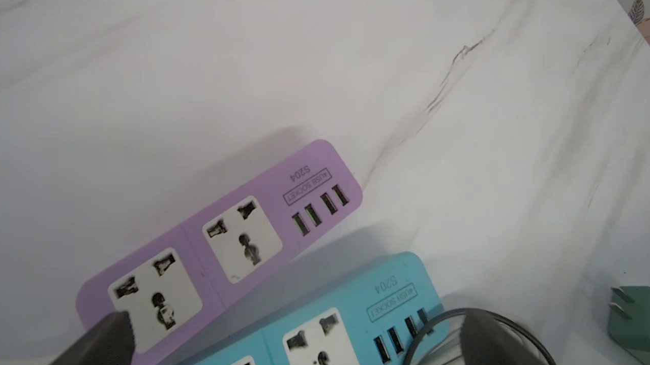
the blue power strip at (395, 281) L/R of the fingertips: Right
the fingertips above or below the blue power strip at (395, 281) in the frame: Below
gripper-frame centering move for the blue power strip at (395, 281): Right by 5.6 centimeters, down by 6.9 centimeters
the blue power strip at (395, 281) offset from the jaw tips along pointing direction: 7.9 centimeters
